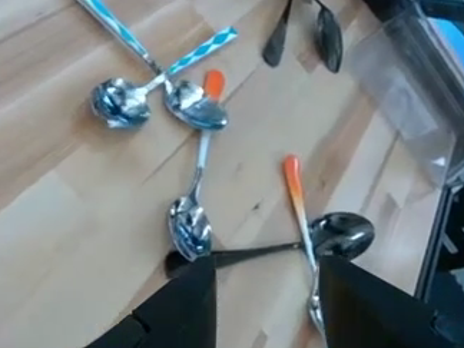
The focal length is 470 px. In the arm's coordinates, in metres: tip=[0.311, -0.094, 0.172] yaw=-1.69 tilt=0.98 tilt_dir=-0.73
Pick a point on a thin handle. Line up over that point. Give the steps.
Thin handle: pixel (109, 20)
Going straight down, the gripper lands at: (21, 339)
Gap right in the image ≈ 0.021 m
Gap up in the image ≈ 0.217 m
Image right, in the arm's axes = (cos(yaw), sin(yaw)) = (cos(-1.69), sin(-1.69)) = (-0.119, -0.993)
Image up, in the arm's axes = (-sin(yaw), cos(yaw)) = (0.993, -0.119)
Move = gap right × image right + gap up × image up = 0.021 × (-0.119, -0.993) + 0.217 × (0.993, -0.119) = (0.213, -0.047) m
New position = tip + move = (0.311, -0.094) + (0.213, -0.047) = (0.524, -0.141) m
Length of the move = √(0.213² + (-0.047)²) = 0.218 m
Lined up to begin with (within 0.02 m)? 0.218 ≥ 0.02, so no
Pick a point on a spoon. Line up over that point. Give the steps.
Spoon: pixel (341, 229)
Going straight down, the gripper lands at: (21, 339)
Gap right in the image ≈ 0.234 m
Gap up in the image ≈ 0.101 m
Image right, in the arm's axes = (cos(yaw), sin(yaw)) = (cos(-1.69), sin(-1.69)) = (-0.119, -0.993)
Image up, in the arm's axes = (-sin(yaw), cos(yaw)) = (0.993, -0.119)
Move = gap right × image right + gap up × image up = 0.234 × (-0.119, -0.993) + 0.101 × (0.993, -0.119) = (0.072, -0.244) m
New position = tip + move = (0.311, -0.094) + (0.072, -0.244) = (0.383, -0.338) m
Length of the move = √(0.072² + (-0.244)²) = 0.254 m
Lined up to begin with (within 0.02 m)? 0.254 ≥ 0.02, so no
